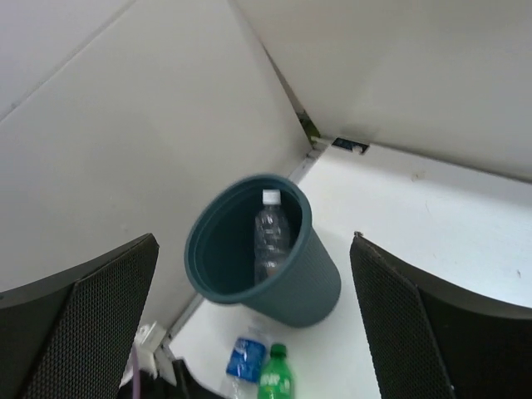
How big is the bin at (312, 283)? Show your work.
Real span ≈ 26.6 cm
Edge pixels: (226, 189), (284, 323)
Apparent span = √((284 − 226)² + (323 − 189)²) = 146 px
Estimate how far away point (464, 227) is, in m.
0.595
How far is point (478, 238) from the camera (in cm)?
57.2
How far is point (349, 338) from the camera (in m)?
0.586
